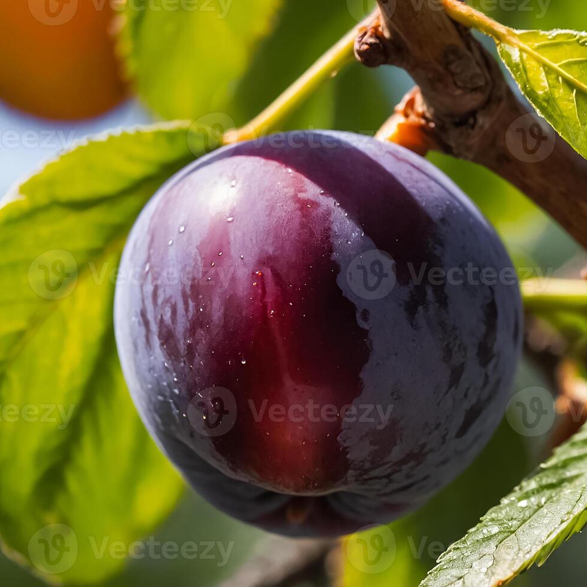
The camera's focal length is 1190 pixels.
(1) I want to know how far the green leaf seen at <54, 362> is from the camera.
Solution: About 193 mm.
(2) The purple plum seen at <318, 330> to the green leaf seen at <54, 362>, how far?
Solution: About 66 mm.
(3) Looking at this photo, what's the depth of the purple plum?
Solution: About 144 mm.
(4) How far is point <87, 330> beyond point <557, 89> as seen from the camera?
Solution: About 52 mm.
(5) what depth is point <23, 451> at
Solution: About 196 mm.
(6) I'd like the distance from the camera to point <396, 337>.
Solution: About 144 mm.
(7) How far would I have to move to get from point <23, 451> to point <396, 337> in a straight line?
Solution: About 81 mm.
